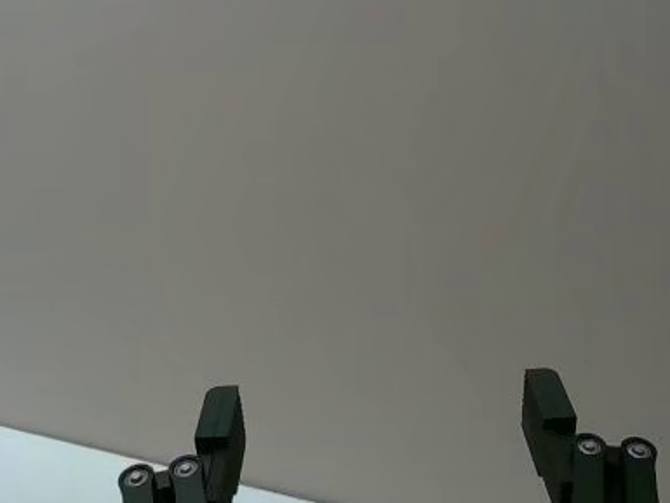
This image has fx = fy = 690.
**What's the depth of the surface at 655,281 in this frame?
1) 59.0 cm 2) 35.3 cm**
2

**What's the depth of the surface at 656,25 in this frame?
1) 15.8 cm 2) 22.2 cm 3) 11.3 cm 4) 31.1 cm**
4

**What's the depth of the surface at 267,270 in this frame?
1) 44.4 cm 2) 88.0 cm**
1

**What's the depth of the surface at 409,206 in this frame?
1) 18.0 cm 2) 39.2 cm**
2

